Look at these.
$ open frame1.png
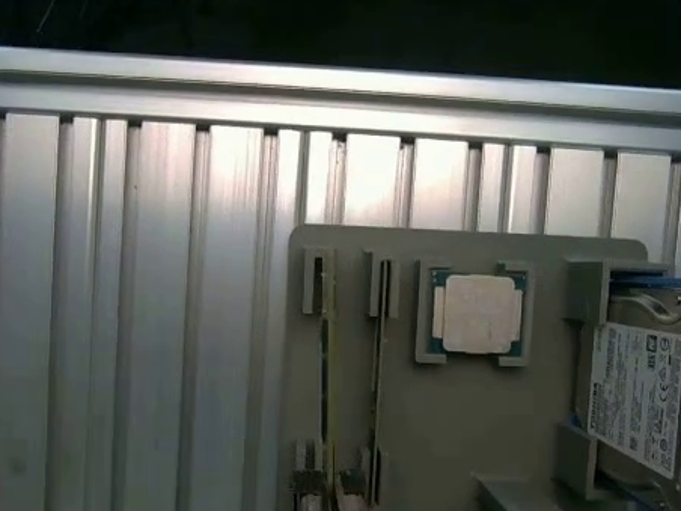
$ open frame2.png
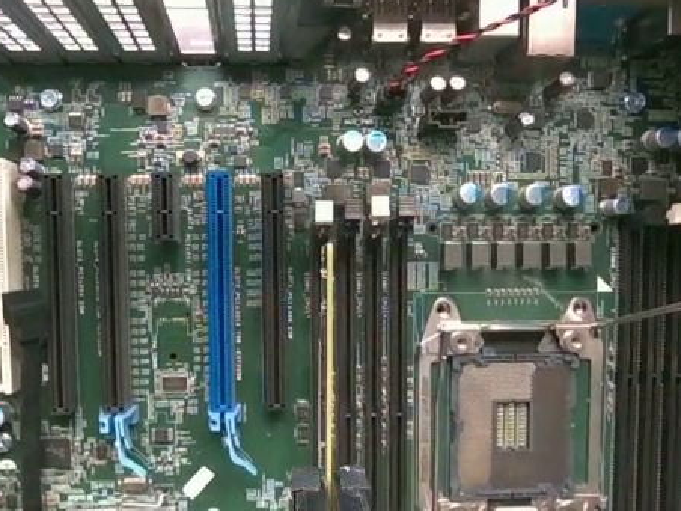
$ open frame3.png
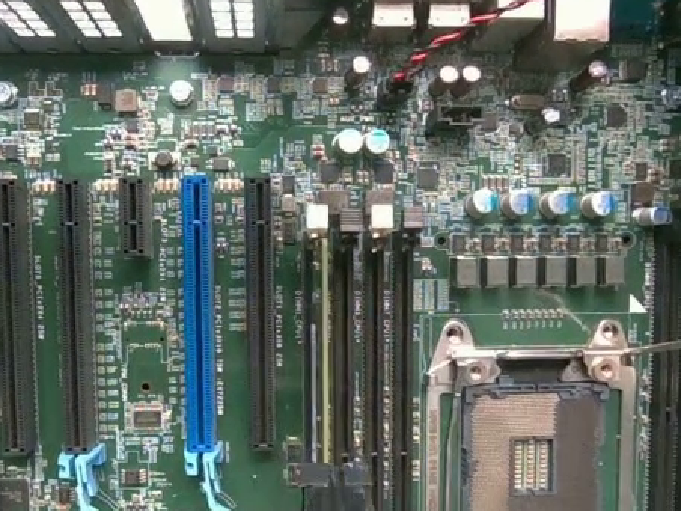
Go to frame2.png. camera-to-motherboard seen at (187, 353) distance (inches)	9.0
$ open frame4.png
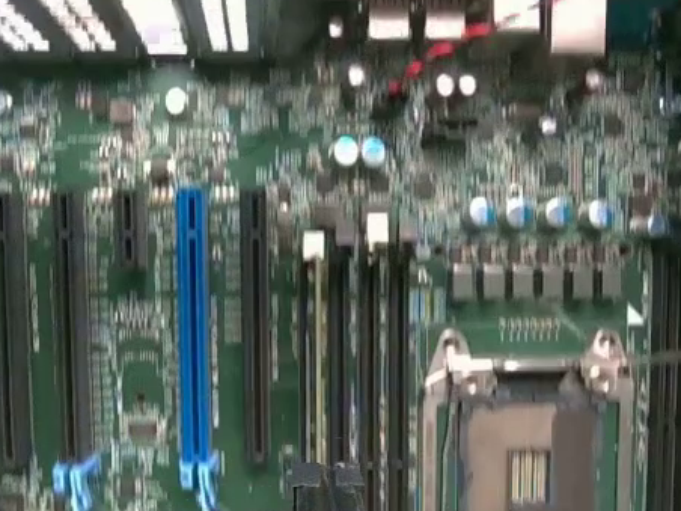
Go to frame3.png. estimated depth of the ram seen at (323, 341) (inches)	8.0
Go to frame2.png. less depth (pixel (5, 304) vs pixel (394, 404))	pixel (5, 304)
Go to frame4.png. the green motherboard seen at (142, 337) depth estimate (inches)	7.7
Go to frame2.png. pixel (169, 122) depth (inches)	9.0
